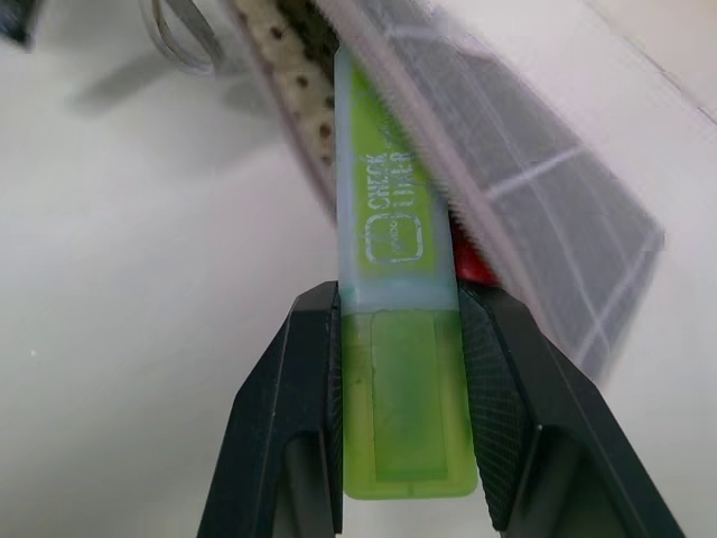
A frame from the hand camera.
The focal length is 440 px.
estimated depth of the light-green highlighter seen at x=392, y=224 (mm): 92
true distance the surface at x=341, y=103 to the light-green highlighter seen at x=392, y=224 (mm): 32
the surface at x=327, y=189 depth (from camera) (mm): 111
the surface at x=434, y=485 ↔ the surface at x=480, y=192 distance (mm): 57
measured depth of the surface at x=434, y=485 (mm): 78
